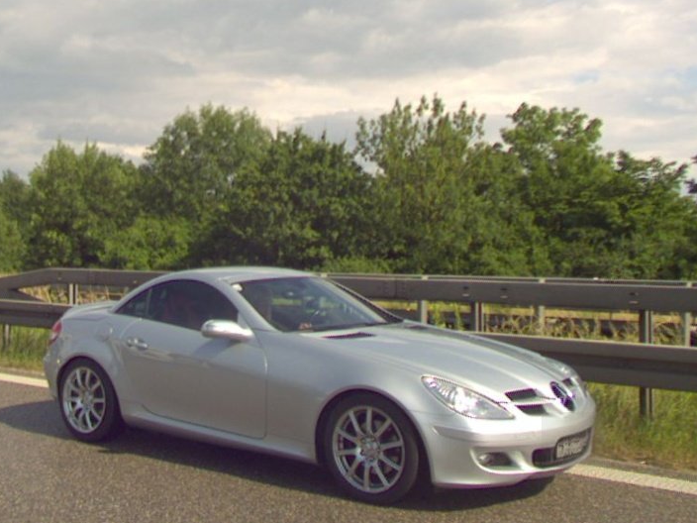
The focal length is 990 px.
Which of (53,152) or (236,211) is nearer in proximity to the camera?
(236,211)

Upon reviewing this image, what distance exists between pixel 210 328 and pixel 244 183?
35790 millimetres

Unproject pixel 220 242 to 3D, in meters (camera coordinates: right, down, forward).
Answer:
(-5.64, -0.80, 43.49)

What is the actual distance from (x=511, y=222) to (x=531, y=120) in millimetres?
12514

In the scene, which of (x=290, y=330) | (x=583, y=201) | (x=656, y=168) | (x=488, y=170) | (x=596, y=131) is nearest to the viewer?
(x=290, y=330)

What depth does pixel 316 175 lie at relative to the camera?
39487 mm

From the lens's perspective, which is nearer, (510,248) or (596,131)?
(510,248)

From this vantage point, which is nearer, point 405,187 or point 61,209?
point 405,187

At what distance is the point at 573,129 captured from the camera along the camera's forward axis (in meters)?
50.4

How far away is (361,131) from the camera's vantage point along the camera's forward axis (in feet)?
135

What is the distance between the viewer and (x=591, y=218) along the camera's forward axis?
3914 cm

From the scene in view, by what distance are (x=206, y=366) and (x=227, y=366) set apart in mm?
168

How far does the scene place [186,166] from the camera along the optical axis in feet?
160

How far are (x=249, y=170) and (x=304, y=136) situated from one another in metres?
3.12

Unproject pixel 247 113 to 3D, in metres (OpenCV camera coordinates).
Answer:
(-5.32, -7.54, 51.75)

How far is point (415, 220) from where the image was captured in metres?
44.3

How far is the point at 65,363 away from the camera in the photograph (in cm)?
713

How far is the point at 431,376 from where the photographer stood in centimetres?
602

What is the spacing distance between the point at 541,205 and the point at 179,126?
737 inches

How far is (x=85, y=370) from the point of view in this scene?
698 centimetres

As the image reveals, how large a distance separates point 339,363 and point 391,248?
113 ft

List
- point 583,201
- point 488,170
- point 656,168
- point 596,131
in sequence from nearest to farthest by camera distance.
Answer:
1. point 656,168
2. point 583,201
3. point 488,170
4. point 596,131

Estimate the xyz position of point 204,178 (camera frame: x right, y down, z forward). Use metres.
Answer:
(-7.07, -3.95, 48.18)
